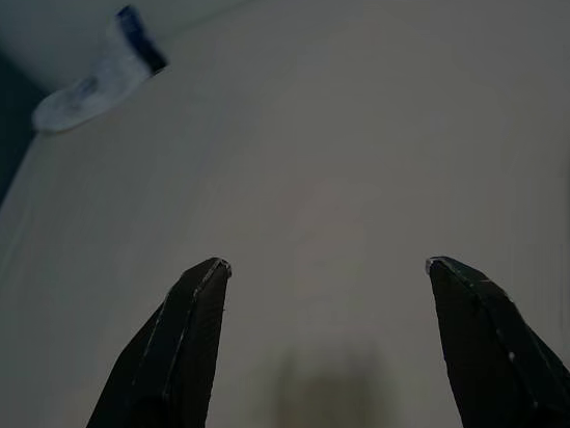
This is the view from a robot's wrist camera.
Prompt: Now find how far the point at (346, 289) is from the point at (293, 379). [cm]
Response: A straight line from the point at (293, 379) to the point at (346, 289) would be 7.4 cm long.

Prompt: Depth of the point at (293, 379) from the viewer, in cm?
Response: The point at (293, 379) lies at roughly 27.7 cm from the camera.

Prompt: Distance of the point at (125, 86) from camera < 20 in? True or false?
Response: False.

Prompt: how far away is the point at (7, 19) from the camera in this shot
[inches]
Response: Measured from the camera, the point at (7, 19) is 33.2 in away.

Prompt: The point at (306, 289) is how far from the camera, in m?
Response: From where the picture was taken, the point at (306, 289) is about 0.322 m away.

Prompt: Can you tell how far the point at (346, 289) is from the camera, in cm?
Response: The z-distance from the camera to the point at (346, 289) is 30.9 cm.

